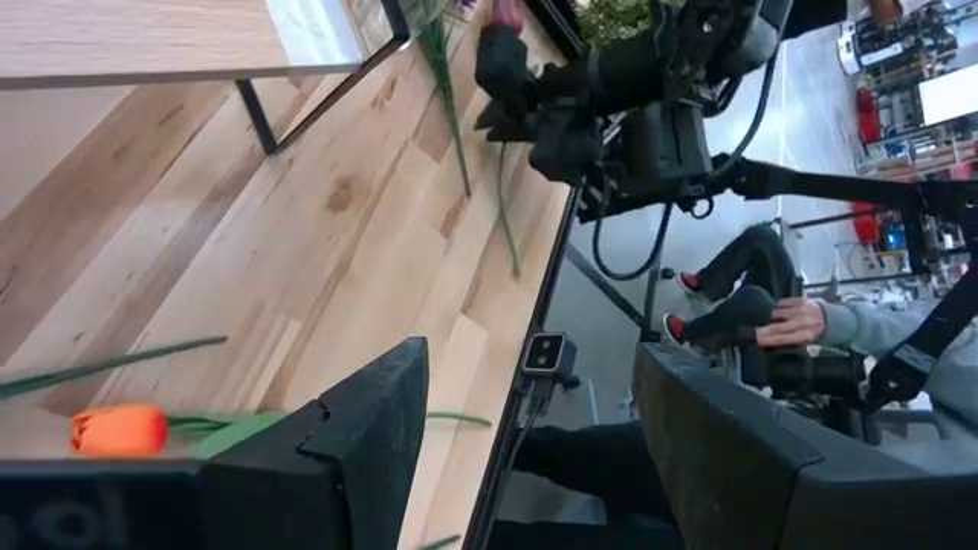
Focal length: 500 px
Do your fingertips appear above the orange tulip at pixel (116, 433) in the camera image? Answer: yes
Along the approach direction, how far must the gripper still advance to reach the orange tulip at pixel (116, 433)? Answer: 12.7 cm
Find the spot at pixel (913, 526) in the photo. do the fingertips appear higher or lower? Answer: higher
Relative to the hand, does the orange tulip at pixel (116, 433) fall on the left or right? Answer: left
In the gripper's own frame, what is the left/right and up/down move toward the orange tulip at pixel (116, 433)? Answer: left: 21.7 cm and down: 11.6 cm
